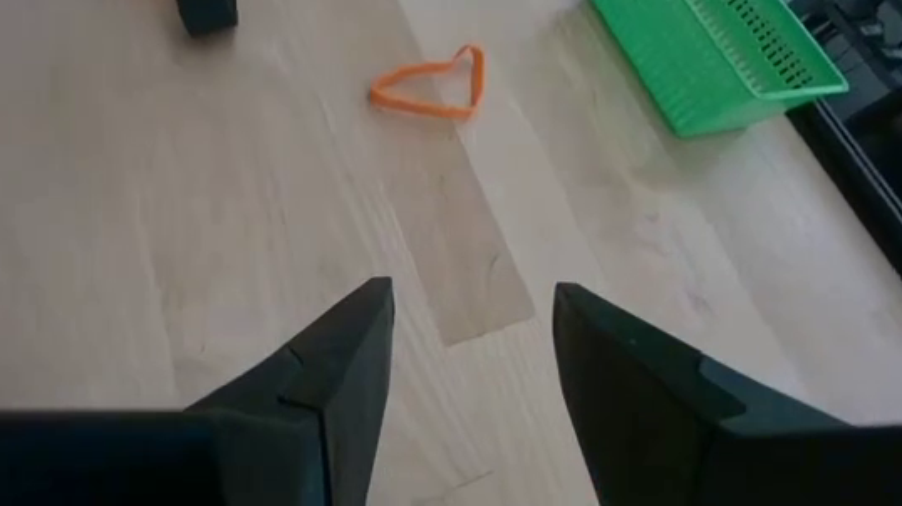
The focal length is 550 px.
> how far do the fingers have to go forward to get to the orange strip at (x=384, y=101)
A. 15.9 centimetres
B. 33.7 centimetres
A
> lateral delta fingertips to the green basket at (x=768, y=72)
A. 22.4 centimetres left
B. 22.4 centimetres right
B
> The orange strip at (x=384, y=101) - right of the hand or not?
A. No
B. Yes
A
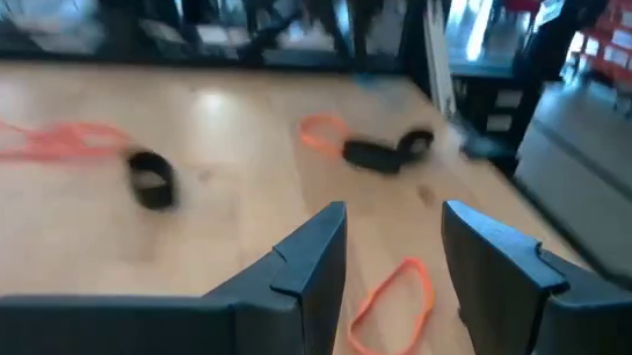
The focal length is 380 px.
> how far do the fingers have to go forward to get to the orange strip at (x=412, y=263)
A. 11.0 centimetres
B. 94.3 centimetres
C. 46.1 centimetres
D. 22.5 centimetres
A
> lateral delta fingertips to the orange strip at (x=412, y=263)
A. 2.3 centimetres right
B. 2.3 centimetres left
A
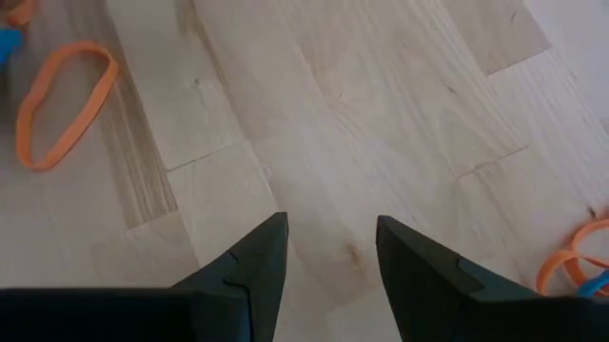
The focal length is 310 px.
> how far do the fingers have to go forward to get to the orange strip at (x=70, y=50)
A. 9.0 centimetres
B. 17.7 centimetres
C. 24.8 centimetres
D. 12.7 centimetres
A
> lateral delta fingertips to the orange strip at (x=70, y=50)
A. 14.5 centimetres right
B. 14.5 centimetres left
B
